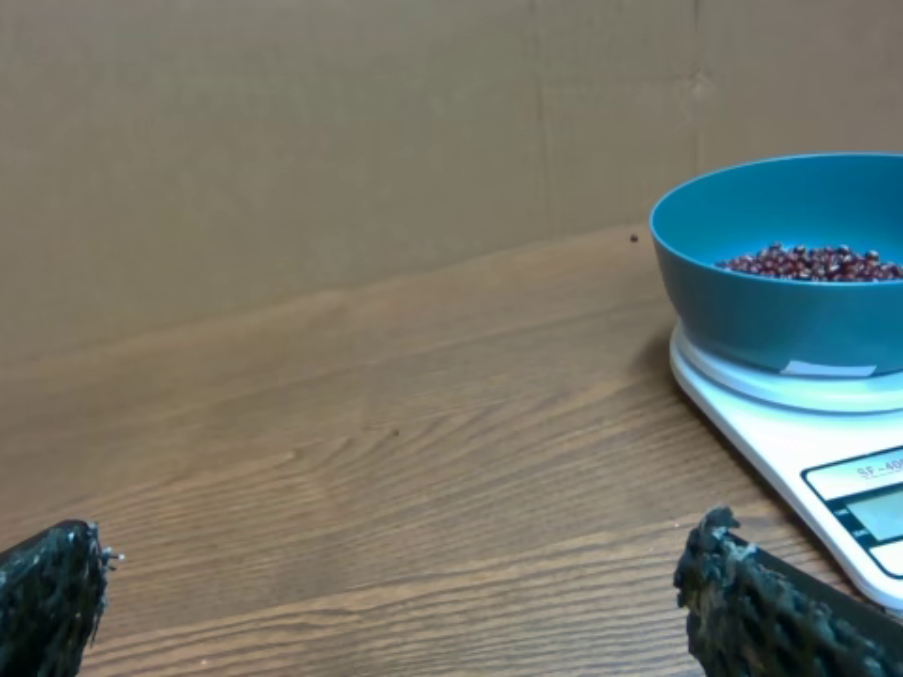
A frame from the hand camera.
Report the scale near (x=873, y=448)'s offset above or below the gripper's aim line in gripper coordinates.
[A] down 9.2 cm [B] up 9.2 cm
[A]
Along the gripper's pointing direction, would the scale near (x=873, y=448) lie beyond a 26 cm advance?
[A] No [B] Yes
[A]
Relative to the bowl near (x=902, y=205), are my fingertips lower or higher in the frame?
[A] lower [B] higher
[A]
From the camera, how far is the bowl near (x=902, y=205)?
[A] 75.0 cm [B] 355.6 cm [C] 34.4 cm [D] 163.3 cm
[C]
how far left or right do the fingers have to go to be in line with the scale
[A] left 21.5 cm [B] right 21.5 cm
[B]
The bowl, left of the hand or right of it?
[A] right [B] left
[A]
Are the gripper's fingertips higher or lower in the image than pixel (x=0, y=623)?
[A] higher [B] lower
[A]
